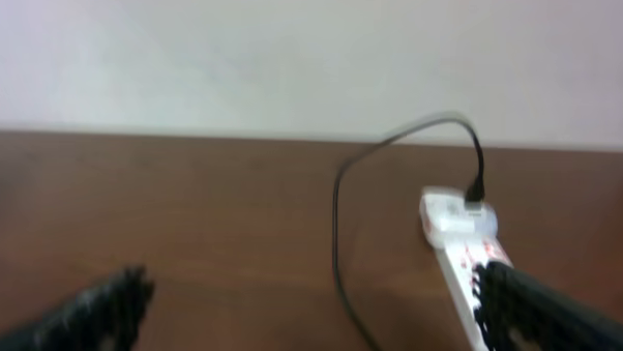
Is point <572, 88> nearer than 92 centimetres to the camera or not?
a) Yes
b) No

a

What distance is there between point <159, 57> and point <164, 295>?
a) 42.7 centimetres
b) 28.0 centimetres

a

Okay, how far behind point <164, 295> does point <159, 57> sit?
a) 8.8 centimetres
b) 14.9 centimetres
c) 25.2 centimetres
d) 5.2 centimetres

c

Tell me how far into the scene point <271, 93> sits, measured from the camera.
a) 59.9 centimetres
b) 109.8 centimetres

a

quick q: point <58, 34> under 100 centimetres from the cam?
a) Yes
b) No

a

